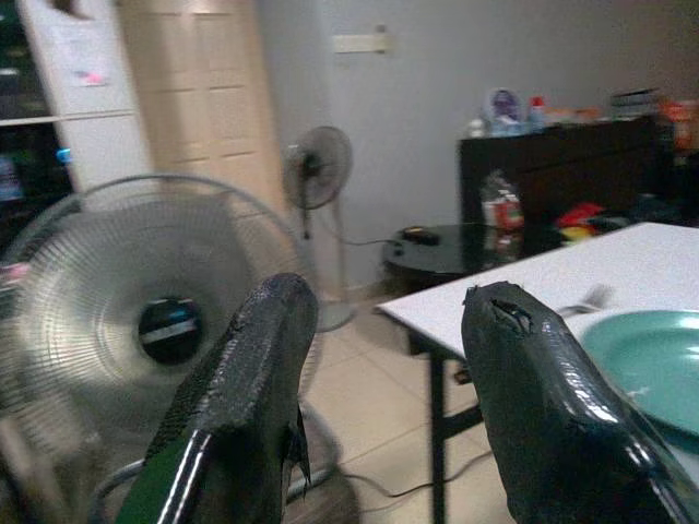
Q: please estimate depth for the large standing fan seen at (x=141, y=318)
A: Looking through the camera, the large standing fan seen at (x=141, y=318) is about 20.2 inches away.
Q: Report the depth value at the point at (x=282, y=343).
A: The range from the camera to the point at (x=282, y=343) is 2.8 inches.
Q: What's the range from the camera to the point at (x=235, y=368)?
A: In camera coordinates, the point at (x=235, y=368) has a depth of 2.6 inches.
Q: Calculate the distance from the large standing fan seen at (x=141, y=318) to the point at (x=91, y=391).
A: The point at (x=91, y=391) lies at a distance from the large standing fan seen at (x=141, y=318) of about 3.7 inches.
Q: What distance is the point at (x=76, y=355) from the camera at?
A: From the viewpoint of this photo, the point at (x=76, y=355) is 19.2 inches away.
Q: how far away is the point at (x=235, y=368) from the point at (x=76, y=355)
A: The estimated distance from the point at (x=235, y=368) to the point at (x=76, y=355) is 20.4 inches.
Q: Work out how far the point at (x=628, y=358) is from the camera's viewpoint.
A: In camera coordinates, the point at (x=628, y=358) has a depth of 18.0 inches.
